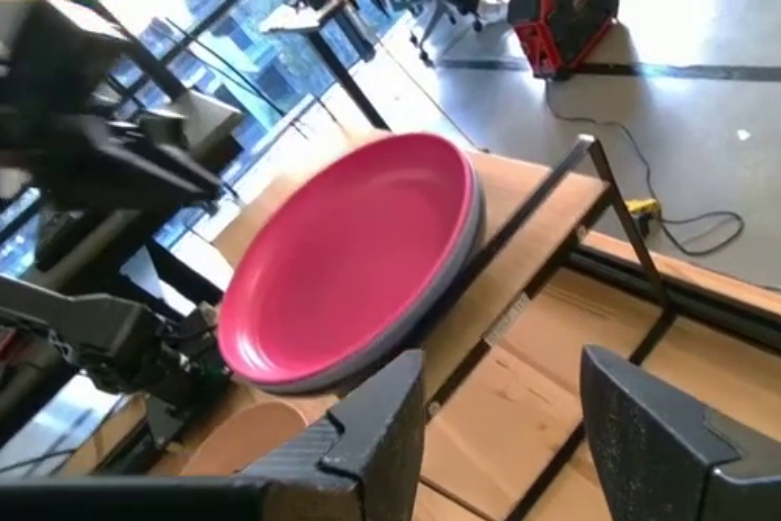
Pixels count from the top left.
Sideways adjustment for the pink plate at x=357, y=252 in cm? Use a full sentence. I need to move sideways to line up with the pink plate, and the move is 7.9 centimetres to the left.
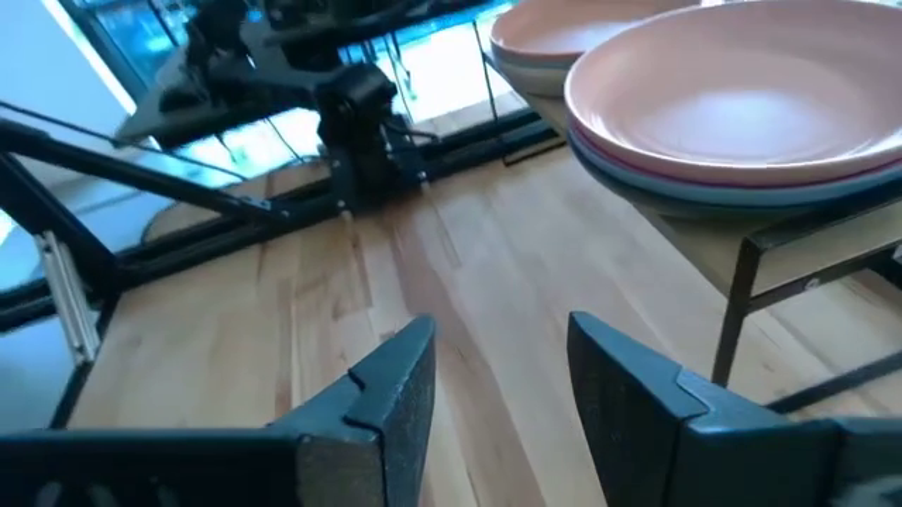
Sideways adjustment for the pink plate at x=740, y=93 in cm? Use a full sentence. I need to move sideways to line up with the pink plate at x=740, y=93, and the move is 16.7 centimetres to the right.
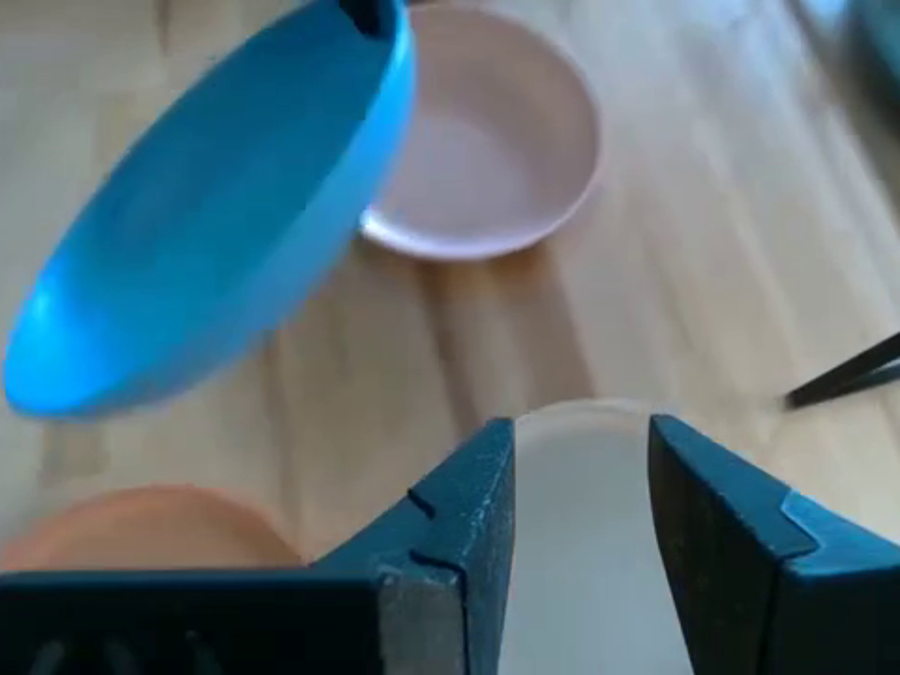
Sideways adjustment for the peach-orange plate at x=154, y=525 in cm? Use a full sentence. I need to move sideways to line up with the peach-orange plate at x=154, y=525, and the move is 20.3 centimetres to the left.
